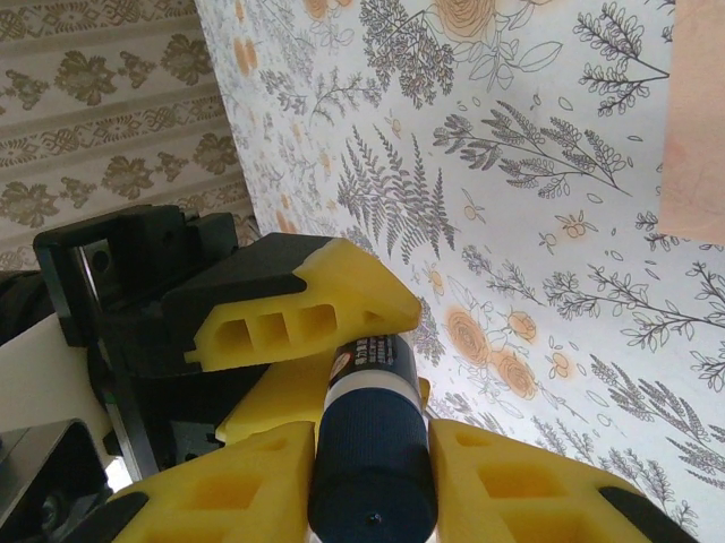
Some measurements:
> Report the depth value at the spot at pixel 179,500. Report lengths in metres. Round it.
0.06 m.
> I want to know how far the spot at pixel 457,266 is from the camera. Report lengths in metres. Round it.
0.27 m.
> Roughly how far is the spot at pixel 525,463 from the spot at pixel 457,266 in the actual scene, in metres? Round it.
0.20 m.
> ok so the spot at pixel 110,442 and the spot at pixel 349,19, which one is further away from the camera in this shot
The spot at pixel 349,19.
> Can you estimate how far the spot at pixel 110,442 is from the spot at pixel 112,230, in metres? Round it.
0.07 m.
